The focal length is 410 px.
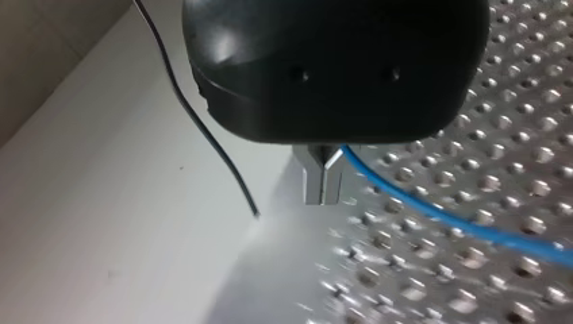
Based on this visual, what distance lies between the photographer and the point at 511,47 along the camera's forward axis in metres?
0.245

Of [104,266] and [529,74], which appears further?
[104,266]

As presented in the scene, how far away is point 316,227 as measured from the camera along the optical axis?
213 millimetres

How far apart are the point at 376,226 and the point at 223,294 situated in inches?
3.29

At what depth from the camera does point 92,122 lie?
1.717 meters

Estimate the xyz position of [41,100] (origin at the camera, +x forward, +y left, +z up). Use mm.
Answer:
(2132, 1293, 384)

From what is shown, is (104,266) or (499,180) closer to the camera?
(499,180)

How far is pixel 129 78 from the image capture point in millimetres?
1860

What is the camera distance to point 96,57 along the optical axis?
2156 millimetres

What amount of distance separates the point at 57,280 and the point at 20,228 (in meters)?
0.371

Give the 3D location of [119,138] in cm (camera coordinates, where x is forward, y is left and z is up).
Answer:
(156.0, 65.0, 13.8)

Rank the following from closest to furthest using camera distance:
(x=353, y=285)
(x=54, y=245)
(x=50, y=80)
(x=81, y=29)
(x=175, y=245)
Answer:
1. (x=353, y=285)
2. (x=175, y=245)
3. (x=54, y=245)
4. (x=50, y=80)
5. (x=81, y=29)

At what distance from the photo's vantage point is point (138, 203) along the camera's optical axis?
126.7 cm

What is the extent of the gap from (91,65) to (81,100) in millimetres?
326

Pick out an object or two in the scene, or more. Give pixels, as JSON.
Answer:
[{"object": "blue cable", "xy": [439, 218]}]

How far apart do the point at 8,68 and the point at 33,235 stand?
1074 millimetres

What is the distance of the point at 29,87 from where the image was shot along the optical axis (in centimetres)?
207.0

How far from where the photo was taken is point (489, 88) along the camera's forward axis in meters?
0.232
